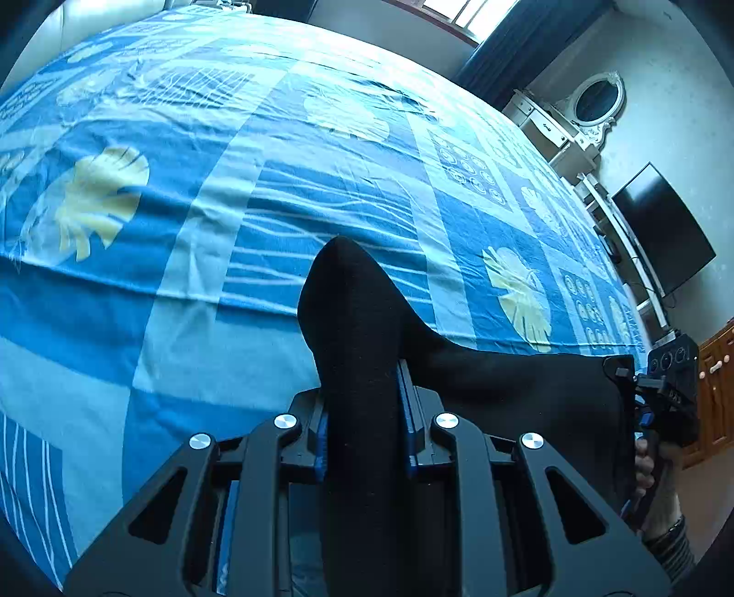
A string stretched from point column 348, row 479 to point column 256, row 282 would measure 12.0 centimetres.
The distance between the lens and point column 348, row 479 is 7.3 centimetres.
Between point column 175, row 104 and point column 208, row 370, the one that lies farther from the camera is point column 175, row 104.
